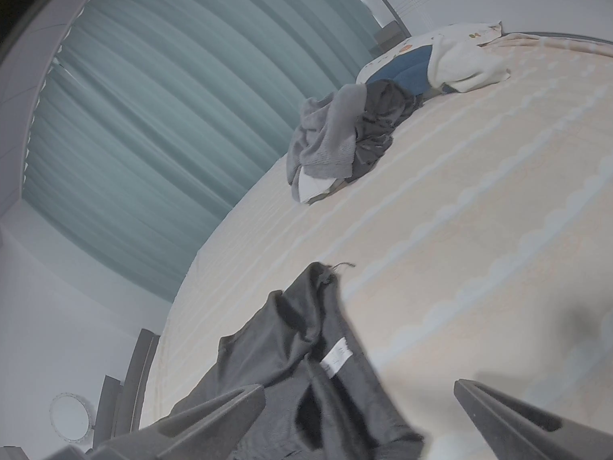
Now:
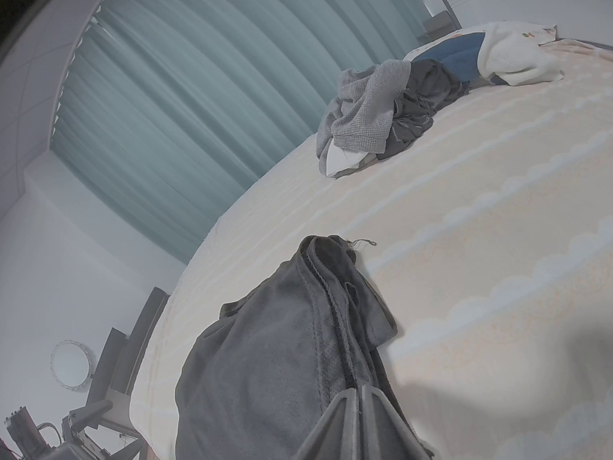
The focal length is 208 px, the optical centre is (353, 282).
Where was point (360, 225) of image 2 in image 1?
[338, 249]
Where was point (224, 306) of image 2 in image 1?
[222, 340]
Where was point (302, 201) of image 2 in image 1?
[281, 229]
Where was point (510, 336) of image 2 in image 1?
[476, 329]
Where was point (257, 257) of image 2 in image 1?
[245, 289]
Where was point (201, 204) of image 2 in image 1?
[178, 239]
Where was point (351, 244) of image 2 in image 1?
[332, 268]
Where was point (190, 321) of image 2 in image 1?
[188, 359]
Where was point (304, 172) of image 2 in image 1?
[277, 198]
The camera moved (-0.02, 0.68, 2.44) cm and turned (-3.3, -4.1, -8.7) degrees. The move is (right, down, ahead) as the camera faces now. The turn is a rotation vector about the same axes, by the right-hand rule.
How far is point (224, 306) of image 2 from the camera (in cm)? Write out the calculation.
Match in image 1: (222, 340)
Lens distortion: too large to triangulate
Depth by eye ≈ 25.3 cm
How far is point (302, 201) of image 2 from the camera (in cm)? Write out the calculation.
Match in image 1: (281, 229)
Lens distortion: small
With the camera's turn undone = (281, 229) rotated by (3.3, 4.1, 8.7) degrees = (306, 208)
Parallax in y = 208 − 201 = 7 px, too small to triangulate
Depth by eye ≈ 37.7 cm
